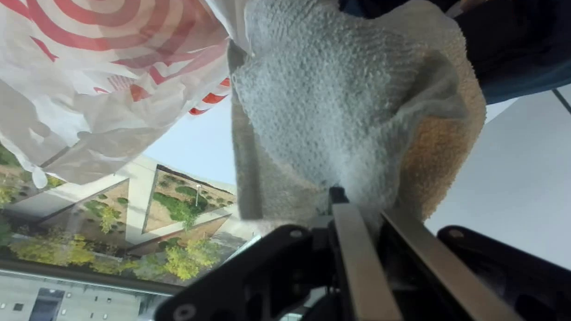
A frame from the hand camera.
Operator: What is the distance between the camera and pixel x=178, y=158 in cm? No need to be exact.
Robot: 84 centimeters.
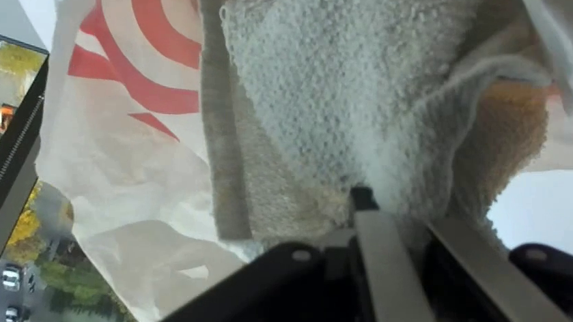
Operator: What is the distance between the camera and pixel x=350, y=198 in cm? No need to be exact.
Robot: 15 centimeters.
